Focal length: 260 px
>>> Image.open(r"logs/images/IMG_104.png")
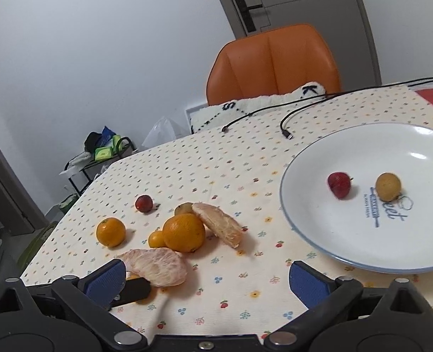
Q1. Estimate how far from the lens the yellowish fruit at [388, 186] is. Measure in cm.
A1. 20.6 centimetres

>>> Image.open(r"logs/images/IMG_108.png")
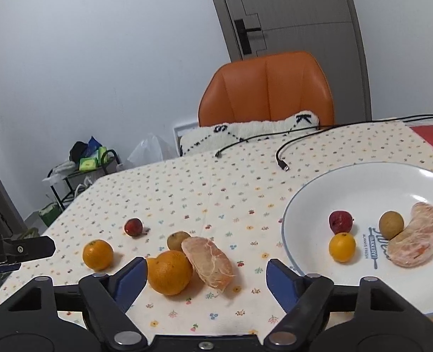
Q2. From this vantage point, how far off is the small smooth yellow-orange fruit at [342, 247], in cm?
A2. 20.2 centimetres

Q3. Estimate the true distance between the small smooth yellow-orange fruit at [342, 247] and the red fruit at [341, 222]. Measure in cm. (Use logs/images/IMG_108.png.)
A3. 3.4 centimetres

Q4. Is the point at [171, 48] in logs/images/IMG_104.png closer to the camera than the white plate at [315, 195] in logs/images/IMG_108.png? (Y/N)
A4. N

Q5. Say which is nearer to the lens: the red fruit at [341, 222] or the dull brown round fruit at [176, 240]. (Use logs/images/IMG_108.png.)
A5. The red fruit

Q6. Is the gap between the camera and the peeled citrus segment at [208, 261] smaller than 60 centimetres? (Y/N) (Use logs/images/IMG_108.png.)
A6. Y

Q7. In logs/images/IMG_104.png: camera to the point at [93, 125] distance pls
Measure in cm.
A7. 198.4 centimetres

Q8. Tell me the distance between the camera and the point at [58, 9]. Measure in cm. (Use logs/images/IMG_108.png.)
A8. 145.8 centimetres

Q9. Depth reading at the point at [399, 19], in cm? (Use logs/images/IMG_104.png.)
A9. 92.3 centimetres

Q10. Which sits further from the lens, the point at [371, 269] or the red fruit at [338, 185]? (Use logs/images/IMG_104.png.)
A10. The red fruit at [338, 185]

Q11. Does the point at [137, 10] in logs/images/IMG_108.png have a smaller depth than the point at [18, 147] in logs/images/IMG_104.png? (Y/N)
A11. Y

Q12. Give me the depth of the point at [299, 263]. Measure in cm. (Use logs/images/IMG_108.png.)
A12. 18.6 centimetres

